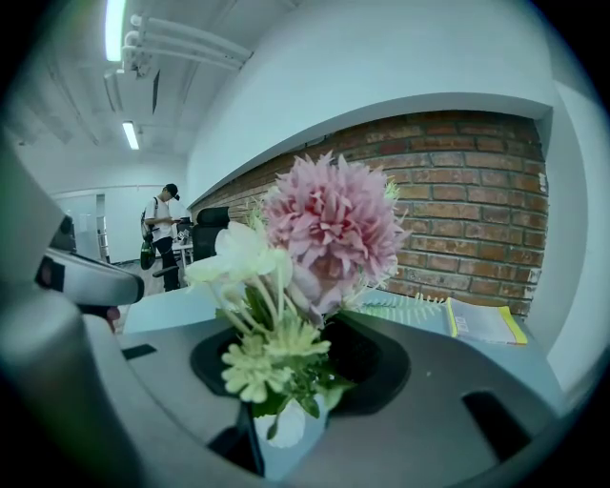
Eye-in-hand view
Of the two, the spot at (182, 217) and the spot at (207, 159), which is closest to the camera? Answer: The spot at (207, 159).
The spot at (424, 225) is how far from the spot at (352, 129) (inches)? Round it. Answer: About 20 inches.
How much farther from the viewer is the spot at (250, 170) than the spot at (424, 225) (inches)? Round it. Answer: About 27 inches.
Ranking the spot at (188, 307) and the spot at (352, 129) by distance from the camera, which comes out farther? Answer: The spot at (352, 129).
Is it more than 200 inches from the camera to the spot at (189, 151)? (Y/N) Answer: N.
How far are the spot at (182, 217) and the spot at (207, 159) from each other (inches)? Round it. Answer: About 94 inches.
